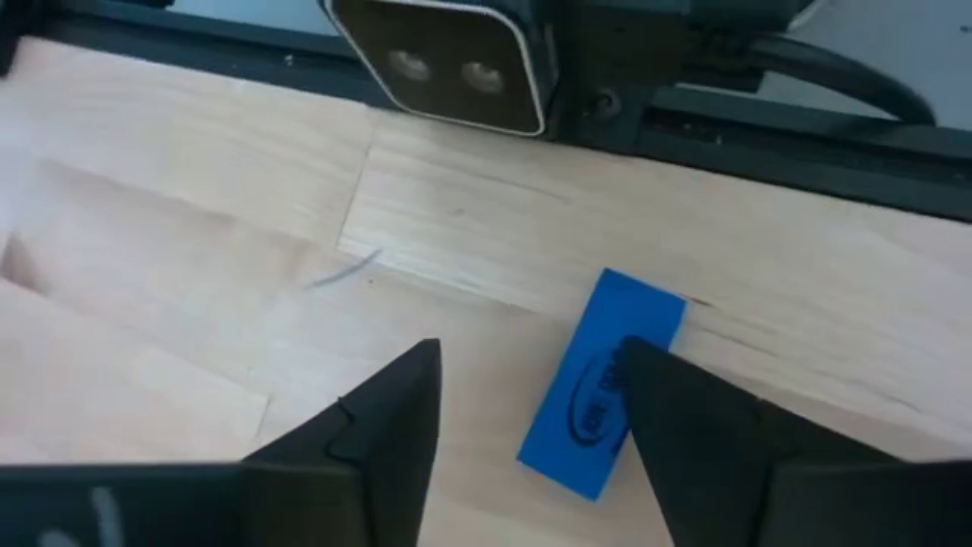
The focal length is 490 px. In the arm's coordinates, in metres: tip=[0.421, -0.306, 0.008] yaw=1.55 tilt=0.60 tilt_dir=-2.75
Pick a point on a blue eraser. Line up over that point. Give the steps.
Blue eraser: pixel (603, 385)
Where the gripper would land: (543, 365)
Error right in the image ≈ 0.014 m
Error up in the image ≈ -0.005 m
Image right, in the arm's axes = (cos(yaw), sin(yaw)) = (cos(1.55), sin(1.55)) = (0.021, 1.000)
Image up, in the arm's axes = (-sin(yaw), cos(yaw)) = (-1.000, 0.021)
Move = error right × image right + error up × image up = 0.014 × (0.021, 1.000) + (-0.005) × (-1.000, 0.021) = (0.005, 0.014) m
Target = tip + move = (0.421, -0.306) + (0.005, 0.014) = (0.426, -0.292) m
Distance to move = √(0.005² + 0.014²) = 0.015 m
Already lined up (within 0.02 m)? 0.015 < 0.02, so yes
